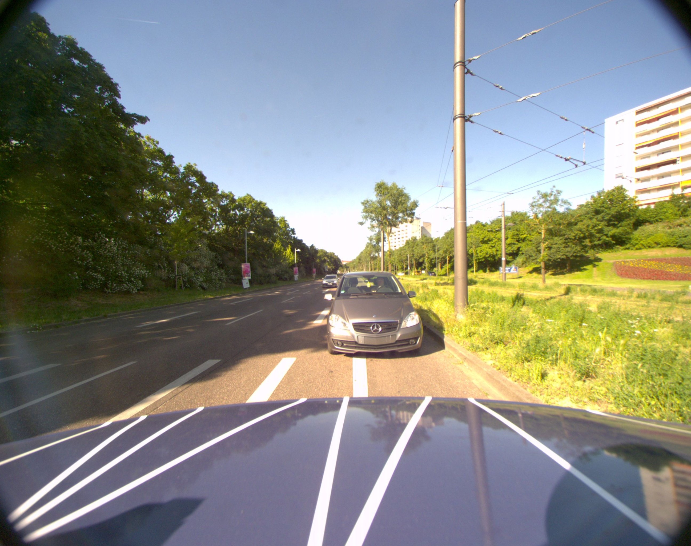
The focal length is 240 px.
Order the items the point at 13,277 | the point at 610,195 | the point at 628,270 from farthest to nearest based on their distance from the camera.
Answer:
the point at 610,195
the point at 628,270
the point at 13,277

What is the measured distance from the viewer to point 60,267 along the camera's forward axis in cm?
1228

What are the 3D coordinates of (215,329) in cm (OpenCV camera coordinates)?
(-431, 175, 793)

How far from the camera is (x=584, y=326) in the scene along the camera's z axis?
531 centimetres

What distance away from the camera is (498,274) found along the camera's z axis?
4624cm

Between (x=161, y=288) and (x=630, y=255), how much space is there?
55.4 meters

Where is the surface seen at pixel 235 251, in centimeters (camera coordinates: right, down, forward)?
(-1420, -313, 3091)

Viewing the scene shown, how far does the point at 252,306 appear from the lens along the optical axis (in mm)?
13236

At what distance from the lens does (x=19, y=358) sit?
5517 millimetres

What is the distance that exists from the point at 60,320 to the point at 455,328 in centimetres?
1407

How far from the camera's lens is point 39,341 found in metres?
7.04

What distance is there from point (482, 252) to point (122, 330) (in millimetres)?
51093

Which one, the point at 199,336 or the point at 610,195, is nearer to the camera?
the point at 199,336

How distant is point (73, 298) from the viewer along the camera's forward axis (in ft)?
38.6

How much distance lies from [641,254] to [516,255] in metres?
15.8

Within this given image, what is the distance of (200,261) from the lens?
23.0 metres

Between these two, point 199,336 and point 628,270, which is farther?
point 628,270

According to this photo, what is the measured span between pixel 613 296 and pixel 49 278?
28.3 metres

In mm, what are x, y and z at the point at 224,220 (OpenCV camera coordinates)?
(-13241, -5965, 26344)

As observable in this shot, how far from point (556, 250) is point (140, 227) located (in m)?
45.5

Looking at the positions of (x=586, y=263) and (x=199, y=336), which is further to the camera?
(x=586, y=263)

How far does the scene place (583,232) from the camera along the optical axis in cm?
3266

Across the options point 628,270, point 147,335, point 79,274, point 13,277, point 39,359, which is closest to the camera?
point 39,359
